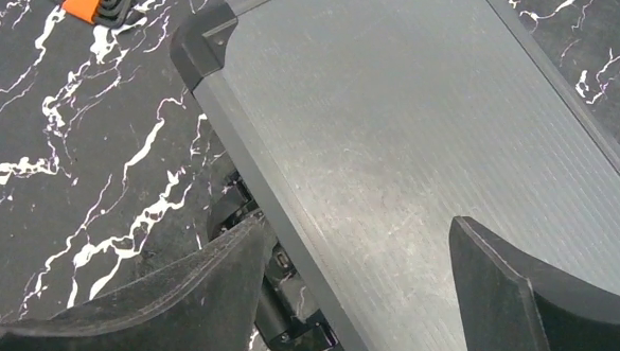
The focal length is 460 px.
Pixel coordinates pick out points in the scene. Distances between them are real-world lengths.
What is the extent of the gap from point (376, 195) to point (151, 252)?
219mm

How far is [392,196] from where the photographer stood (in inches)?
10.57

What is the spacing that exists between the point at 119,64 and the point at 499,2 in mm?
328

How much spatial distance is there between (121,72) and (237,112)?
0.666 ft

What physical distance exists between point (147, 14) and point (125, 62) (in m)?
0.05

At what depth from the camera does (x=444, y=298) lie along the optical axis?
9.90 inches

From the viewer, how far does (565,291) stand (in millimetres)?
78

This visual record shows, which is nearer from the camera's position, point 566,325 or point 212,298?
point 566,325

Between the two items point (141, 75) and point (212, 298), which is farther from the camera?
point (141, 75)

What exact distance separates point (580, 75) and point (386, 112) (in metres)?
0.21

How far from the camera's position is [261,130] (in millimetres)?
275

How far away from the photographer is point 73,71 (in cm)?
43.5

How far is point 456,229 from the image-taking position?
13.3 cm

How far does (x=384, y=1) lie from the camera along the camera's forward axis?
295 mm

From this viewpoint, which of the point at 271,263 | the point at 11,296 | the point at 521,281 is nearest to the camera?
the point at 521,281

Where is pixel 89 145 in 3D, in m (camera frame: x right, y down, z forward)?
(-0.189, -0.026, 0.421)

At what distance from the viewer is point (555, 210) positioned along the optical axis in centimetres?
26.1

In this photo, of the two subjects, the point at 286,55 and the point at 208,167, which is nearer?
the point at 286,55

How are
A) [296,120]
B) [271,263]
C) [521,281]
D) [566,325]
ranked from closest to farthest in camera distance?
[566,325], [521,281], [296,120], [271,263]

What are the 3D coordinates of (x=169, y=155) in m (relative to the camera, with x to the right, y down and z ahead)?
(-0.119, -0.018, 0.410)

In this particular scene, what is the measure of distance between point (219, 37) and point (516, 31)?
189mm

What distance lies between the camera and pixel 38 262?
40.9 centimetres

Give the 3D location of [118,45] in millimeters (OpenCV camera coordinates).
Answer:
(-172, -118, 434)
